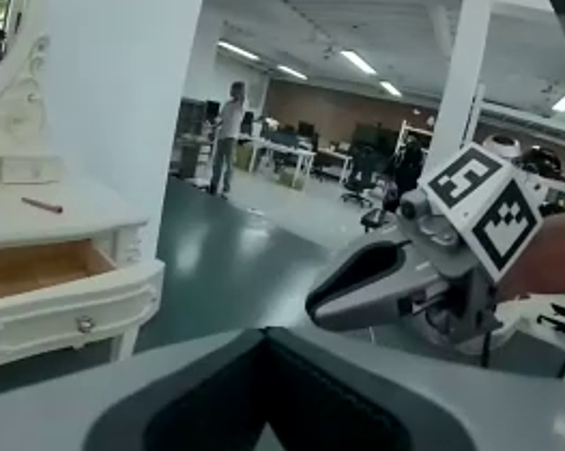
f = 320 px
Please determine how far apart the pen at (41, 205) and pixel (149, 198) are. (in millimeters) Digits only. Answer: 667
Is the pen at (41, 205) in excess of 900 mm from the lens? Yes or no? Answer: No.
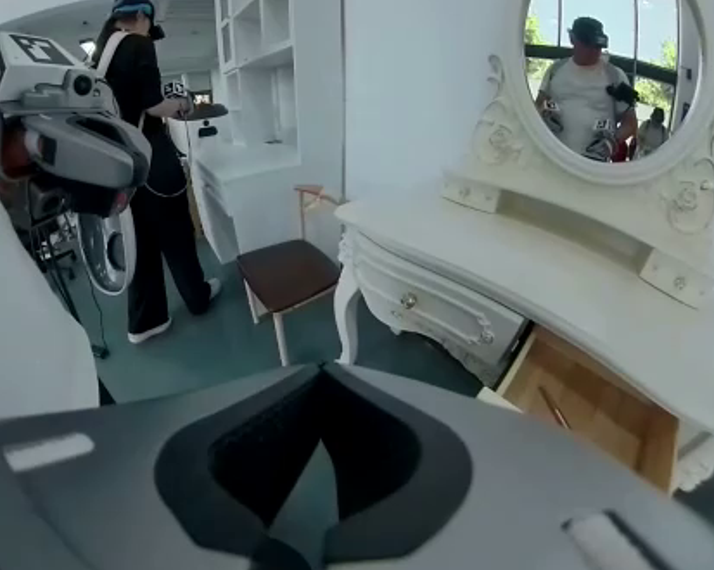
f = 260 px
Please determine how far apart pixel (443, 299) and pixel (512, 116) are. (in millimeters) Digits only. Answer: 546
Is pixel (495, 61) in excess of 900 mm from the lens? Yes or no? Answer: No.
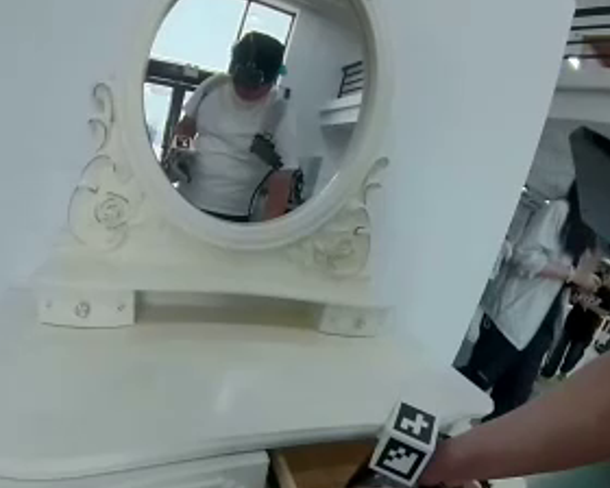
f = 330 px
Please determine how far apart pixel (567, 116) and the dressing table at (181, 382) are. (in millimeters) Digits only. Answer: 3596
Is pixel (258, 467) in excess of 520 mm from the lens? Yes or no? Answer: No.
